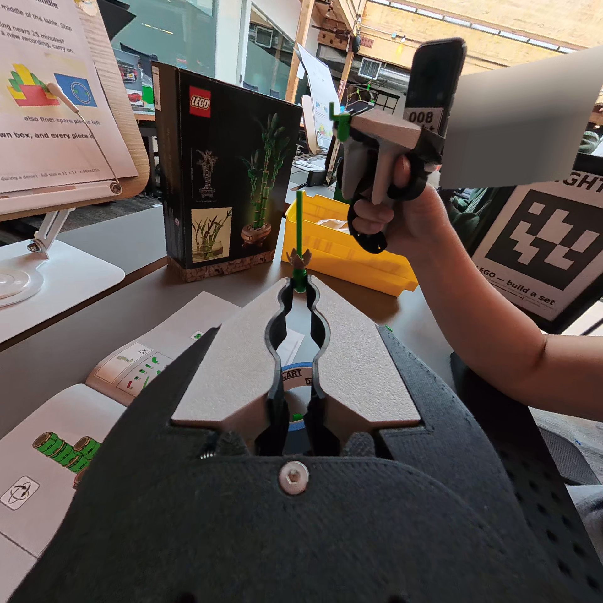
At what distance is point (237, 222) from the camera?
40.6 cm

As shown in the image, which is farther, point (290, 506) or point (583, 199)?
point (583, 199)

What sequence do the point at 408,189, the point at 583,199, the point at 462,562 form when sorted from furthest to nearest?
1. the point at 583,199
2. the point at 408,189
3. the point at 462,562

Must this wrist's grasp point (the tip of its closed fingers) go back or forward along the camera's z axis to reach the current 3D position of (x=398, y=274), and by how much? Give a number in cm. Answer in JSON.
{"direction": "forward", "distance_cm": 35.3}

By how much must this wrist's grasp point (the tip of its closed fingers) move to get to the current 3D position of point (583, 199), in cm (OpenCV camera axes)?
(50.0, -16.6, 29.6)

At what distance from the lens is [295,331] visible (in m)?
0.384

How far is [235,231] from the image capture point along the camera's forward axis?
1.358ft

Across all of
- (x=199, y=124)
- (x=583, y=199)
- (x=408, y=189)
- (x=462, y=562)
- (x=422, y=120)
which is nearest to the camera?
(x=462, y=562)

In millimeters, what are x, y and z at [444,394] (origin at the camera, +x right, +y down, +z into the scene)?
(40, 26, 70)

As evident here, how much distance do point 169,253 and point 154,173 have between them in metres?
2.338

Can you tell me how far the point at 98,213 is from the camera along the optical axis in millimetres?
1846

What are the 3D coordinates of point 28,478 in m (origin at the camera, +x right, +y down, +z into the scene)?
(-0.199, 0.129, 0.185)

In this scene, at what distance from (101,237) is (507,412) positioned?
0.685 meters

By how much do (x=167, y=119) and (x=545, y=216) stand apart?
659 millimetres

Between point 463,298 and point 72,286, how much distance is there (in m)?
0.509

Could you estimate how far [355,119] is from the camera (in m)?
0.160

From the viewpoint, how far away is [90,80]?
267 mm

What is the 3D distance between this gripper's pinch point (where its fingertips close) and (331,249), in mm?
361

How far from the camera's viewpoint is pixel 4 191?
0.214 meters

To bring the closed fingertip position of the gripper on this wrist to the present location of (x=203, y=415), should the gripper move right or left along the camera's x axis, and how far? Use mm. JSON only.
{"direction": "left", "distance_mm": 25}

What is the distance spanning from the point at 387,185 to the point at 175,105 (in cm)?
24.1

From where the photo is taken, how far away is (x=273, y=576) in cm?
3.9

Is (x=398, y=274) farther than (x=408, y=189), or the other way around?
(x=398, y=274)

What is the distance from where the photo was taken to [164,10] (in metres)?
3.722

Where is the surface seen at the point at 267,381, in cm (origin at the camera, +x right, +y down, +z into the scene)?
(-1.0, 2.4, 7.4)

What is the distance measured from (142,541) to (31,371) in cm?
31.2

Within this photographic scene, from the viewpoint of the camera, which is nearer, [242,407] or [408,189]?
[242,407]
